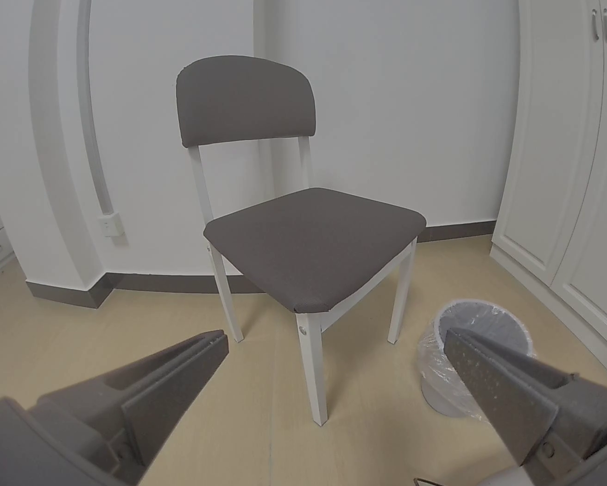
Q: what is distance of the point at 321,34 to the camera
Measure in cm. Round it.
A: 73 centimeters
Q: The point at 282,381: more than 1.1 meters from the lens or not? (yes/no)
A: No
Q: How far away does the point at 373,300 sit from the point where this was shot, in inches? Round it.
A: 35 inches
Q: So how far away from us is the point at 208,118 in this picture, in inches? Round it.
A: 18 inches
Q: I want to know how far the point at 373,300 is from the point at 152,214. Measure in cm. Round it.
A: 89 centimeters
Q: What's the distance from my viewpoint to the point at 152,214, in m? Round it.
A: 0.82 meters
